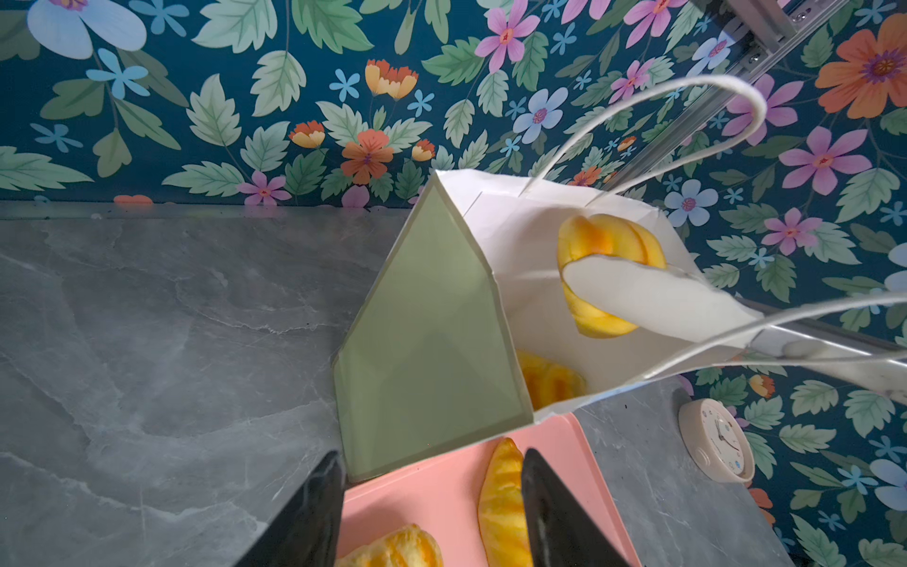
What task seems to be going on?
Bread-like items are being moved between a pink tray and a paper bag.
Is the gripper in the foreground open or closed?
Open
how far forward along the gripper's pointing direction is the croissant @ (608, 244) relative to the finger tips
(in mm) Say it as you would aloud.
One hundred five millimetres.
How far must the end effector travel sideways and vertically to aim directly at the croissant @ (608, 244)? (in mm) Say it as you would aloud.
Right by ninety-nine millimetres; up by twenty-eight millimetres.
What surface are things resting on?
A grey marble-look tabletop
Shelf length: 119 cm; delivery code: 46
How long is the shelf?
119 cm
